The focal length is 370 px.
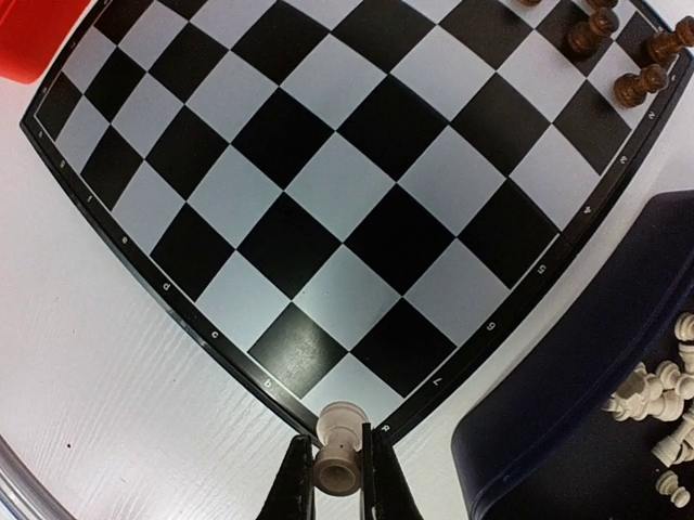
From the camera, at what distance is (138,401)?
18.4 centimetres

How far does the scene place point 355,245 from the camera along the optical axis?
14.5 cm

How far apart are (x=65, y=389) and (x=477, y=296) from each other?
0.832ft

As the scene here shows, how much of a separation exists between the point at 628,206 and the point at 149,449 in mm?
297

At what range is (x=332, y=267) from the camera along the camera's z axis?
147 millimetres

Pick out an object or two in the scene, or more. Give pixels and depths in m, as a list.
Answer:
- tray (553, 421): 0.109 m
- board (325, 184): 0.144 m

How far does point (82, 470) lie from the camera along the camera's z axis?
20.0 centimetres

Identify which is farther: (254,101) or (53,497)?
(53,497)

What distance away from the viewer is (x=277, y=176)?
146 mm

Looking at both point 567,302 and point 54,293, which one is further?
point 54,293

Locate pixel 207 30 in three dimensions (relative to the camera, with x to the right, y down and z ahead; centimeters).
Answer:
(-6.1, -10.6, 14.3)

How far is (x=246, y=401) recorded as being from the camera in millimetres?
175

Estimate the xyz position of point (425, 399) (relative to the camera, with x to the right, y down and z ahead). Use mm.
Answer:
(37, 59, 148)

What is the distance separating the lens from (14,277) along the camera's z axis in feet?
0.622

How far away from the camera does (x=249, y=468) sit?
179mm

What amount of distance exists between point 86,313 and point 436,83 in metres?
0.218

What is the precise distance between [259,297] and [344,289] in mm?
35

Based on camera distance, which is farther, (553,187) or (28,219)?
(28,219)
